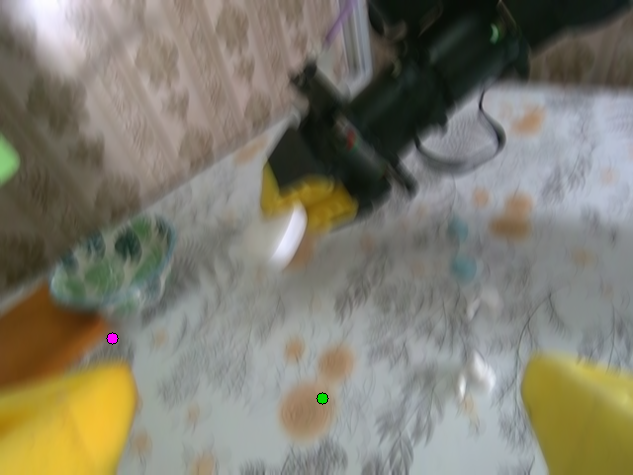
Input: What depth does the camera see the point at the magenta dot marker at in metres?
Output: 0.366 m
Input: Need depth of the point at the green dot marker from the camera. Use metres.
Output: 0.283 m
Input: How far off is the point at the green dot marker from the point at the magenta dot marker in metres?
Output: 0.219 m
